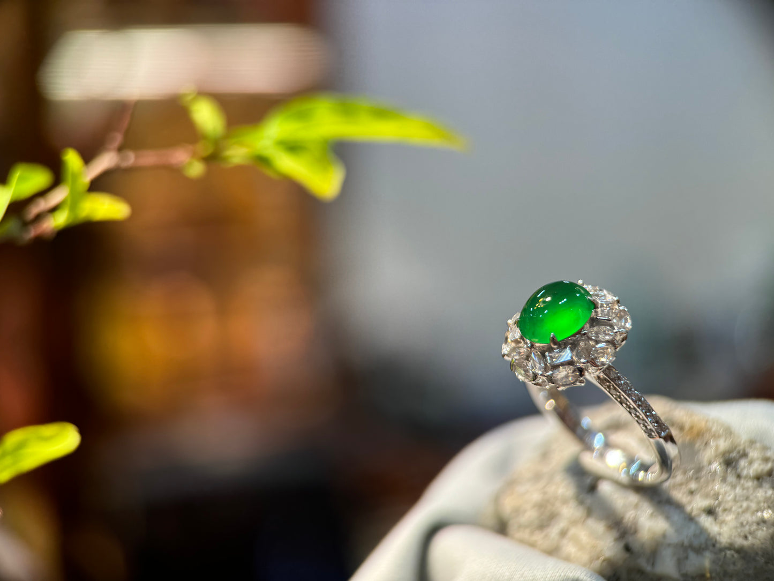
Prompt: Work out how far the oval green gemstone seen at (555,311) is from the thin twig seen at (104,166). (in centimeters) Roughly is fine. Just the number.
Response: 6

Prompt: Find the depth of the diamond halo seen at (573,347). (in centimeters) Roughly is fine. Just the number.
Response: 11

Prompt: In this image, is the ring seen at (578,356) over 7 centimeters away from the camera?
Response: Yes.

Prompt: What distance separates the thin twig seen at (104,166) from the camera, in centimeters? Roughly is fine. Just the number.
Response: 12

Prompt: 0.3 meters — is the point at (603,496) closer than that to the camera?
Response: Yes.

